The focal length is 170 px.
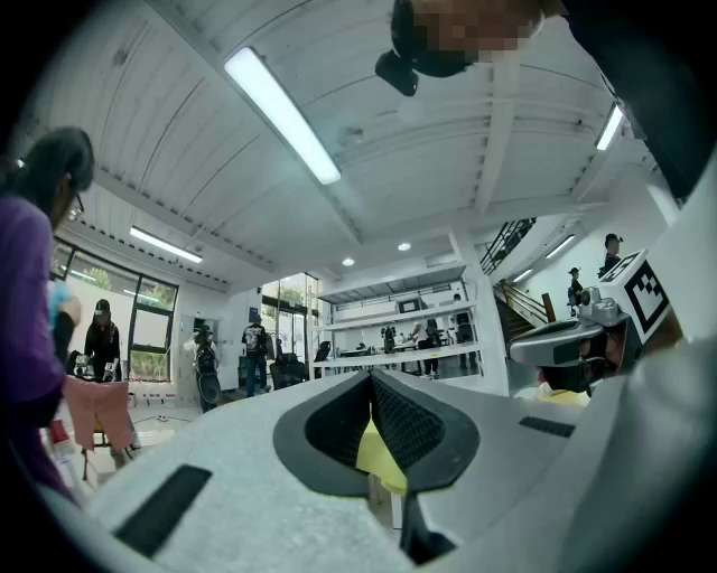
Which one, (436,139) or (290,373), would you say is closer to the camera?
(436,139)

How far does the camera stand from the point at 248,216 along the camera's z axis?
1.946 m

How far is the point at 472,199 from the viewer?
2068 mm

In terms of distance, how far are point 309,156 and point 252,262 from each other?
2403 millimetres

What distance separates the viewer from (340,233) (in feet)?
8.615

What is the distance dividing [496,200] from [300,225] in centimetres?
299.1

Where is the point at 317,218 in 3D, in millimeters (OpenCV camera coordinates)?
(-660, -967, 2237)

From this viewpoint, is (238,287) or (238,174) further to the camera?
(238,287)

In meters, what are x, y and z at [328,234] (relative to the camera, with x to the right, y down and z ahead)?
(-0.574, -0.853, 2.616)

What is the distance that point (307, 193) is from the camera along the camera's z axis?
1.785 metres

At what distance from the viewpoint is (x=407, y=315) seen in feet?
5.364

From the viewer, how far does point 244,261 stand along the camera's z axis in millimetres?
2610

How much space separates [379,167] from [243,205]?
1.699 metres

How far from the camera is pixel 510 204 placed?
6.534ft

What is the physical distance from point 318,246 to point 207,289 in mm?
3160

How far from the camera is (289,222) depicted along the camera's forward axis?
2206mm

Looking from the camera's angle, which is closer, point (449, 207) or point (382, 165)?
point (382, 165)

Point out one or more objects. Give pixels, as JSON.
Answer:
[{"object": "yellow cloth", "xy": [381, 461]}]
